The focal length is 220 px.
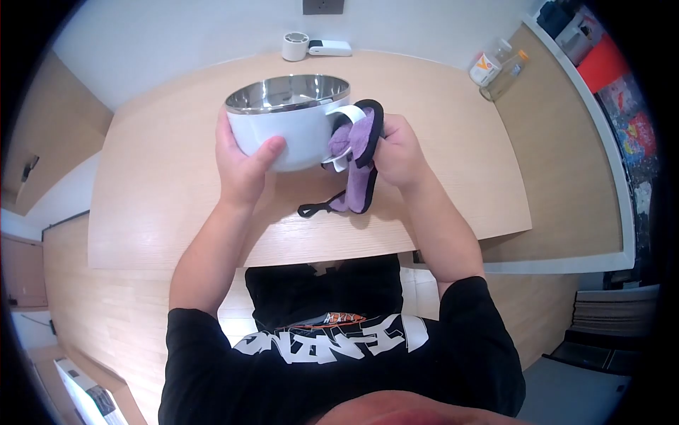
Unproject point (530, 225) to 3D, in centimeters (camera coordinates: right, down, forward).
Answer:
(50.3, -0.2, 38.5)

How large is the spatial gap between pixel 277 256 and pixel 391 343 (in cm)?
21.2

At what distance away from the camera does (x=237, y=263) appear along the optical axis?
307 mm

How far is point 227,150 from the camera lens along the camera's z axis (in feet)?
0.730

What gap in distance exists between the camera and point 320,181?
0.369 meters

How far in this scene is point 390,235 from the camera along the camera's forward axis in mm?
355

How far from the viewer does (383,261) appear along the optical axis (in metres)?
0.696

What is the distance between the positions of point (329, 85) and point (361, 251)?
0.253 meters

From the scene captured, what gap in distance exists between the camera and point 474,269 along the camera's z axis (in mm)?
292

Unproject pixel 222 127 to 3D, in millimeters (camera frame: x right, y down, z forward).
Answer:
(-133, -119, 218)

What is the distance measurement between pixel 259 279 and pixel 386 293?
374 millimetres

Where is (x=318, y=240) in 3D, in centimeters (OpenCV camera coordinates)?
(-2.4, 2.2, 34.1)

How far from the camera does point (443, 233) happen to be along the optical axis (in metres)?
0.275

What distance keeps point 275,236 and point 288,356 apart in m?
0.181

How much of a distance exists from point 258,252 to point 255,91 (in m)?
0.236

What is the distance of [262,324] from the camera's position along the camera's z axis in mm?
542

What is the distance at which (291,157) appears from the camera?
0.770 feet
